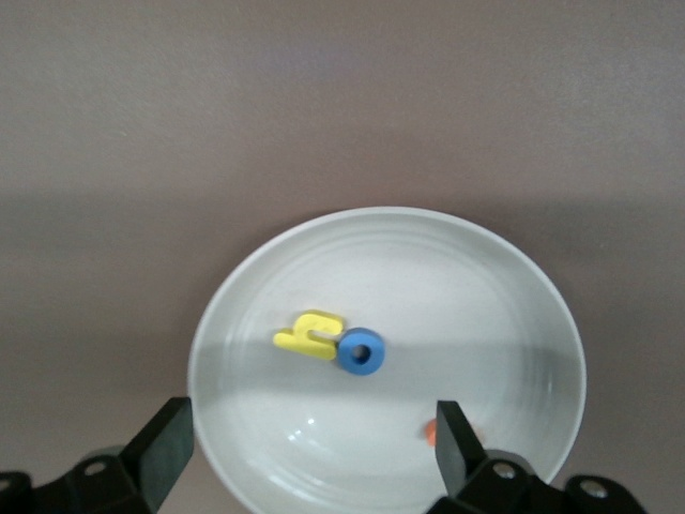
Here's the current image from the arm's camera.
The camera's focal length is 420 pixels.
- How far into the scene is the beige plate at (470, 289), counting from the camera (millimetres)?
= 212
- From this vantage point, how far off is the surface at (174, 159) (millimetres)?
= 207
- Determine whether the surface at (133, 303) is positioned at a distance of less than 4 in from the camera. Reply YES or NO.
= NO
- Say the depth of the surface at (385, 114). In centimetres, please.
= 19.9
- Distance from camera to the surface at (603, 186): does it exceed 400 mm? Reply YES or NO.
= NO
